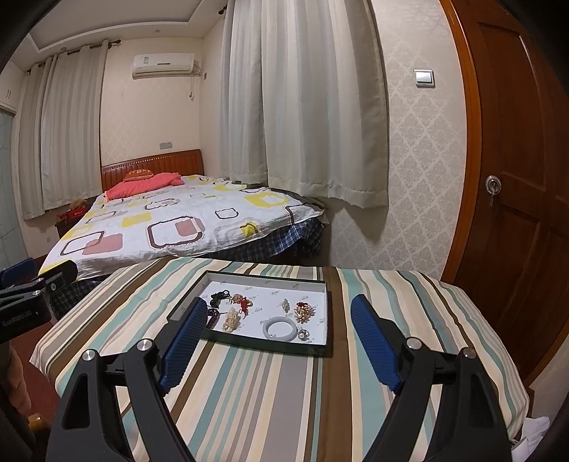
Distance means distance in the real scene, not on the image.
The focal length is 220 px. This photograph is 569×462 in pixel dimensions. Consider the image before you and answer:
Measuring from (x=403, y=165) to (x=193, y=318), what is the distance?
95.5cm

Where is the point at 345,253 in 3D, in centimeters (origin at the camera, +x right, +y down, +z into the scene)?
(38.0, 5.8, 117.8)

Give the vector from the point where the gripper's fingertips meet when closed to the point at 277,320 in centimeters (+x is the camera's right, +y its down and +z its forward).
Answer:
(-0.2, 12.9, 31.9)

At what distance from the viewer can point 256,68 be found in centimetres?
115.9

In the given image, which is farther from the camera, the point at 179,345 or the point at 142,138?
the point at 142,138

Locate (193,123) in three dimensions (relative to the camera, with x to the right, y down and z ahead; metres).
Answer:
(-1.151, -1.639, 2.497)

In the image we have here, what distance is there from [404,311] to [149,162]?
2899mm

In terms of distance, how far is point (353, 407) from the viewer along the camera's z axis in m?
0.25

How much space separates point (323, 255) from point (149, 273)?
999 millimetres

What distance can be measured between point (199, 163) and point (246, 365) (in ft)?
9.35

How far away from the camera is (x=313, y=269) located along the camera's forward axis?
0.67 meters

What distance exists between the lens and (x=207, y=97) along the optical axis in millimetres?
2181

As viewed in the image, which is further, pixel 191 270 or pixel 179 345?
pixel 191 270

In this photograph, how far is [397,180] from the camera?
81.0 cm

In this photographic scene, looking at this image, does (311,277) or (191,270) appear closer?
(311,277)

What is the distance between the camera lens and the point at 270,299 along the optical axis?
1.712 ft

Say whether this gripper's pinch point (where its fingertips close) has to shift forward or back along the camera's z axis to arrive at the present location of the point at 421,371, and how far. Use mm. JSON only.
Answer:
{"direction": "back", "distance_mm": 73}

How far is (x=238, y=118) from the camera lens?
1475 millimetres

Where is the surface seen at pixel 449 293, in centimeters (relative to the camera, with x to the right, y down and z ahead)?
(50.9, 14.7, 48.4)

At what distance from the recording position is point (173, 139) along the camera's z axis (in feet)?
7.92

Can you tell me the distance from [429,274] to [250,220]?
2.877ft

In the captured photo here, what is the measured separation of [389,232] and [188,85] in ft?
9.89

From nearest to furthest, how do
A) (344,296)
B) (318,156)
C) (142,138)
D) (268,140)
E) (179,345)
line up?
(179,345) → (344,296) → (318,156) → (268,140) → (142,138)

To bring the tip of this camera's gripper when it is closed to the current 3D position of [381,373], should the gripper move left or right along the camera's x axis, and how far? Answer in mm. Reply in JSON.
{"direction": "right", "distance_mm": 42}

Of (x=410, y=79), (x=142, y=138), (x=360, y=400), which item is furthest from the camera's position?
(x=142, y=138)

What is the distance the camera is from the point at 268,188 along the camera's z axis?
59.42 inches

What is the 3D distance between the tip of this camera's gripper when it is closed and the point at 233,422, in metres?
0.26
